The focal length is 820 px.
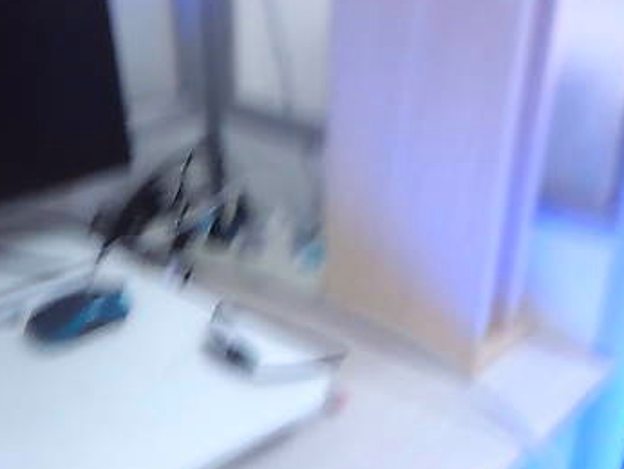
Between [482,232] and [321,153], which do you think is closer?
[482,232]

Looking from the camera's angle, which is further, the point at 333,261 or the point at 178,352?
the point at 333,261

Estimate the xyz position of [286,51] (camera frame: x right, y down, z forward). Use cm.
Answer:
(-3.1, -22.1, 101.5)

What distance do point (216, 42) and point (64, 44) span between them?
293 millimetres

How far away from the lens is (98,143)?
0.88m

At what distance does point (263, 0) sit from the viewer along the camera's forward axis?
1012mm

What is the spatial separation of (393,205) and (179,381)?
272 mm

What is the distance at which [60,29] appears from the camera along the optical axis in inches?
31.92

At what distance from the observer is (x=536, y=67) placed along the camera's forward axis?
2.310ft

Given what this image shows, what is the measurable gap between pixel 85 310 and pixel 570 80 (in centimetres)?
49.7

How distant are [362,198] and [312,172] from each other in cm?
22.5

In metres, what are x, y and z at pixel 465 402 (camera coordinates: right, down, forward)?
(0.148, 0.162, 0.786)

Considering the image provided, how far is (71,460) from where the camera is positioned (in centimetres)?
60.7

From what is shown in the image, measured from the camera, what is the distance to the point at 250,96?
1084 mm

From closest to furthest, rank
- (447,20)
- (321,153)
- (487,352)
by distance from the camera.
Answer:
(447,20), (487,352), (321,153)

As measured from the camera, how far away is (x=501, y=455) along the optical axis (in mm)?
719

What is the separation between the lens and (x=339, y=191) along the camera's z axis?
85.5 cm

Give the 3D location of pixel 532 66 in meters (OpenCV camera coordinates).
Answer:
(0.182, -0.138, 0.702)

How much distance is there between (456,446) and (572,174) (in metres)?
0.29

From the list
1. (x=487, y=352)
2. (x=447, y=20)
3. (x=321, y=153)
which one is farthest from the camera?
(x=321, y=153)

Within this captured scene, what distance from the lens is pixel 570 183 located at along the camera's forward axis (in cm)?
81.4

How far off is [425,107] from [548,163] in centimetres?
15.5

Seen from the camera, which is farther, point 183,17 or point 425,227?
point 183,17
